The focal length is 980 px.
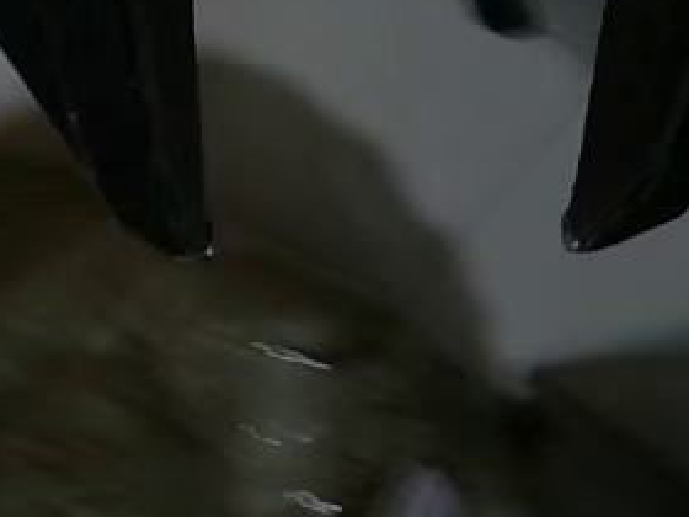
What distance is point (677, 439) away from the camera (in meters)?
0.870

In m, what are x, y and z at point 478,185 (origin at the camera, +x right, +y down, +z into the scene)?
(0.120, -0.063, 0.895)

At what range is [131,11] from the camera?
0.078m

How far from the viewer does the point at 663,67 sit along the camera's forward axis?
0.091 m

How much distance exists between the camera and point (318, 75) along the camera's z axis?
0.784 metres

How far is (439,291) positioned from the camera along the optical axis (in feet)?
3.024

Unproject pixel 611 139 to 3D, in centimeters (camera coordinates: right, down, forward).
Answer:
(2.8, -1.2, 10.6)

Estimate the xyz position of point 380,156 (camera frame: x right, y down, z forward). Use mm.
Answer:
(30, -85, 844)

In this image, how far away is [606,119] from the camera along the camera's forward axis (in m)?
0.107

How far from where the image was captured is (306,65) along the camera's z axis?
30.52 inches

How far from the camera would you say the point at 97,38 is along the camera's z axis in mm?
79

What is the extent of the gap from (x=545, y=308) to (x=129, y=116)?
0.866 metres

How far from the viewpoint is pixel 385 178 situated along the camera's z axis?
0.857 m
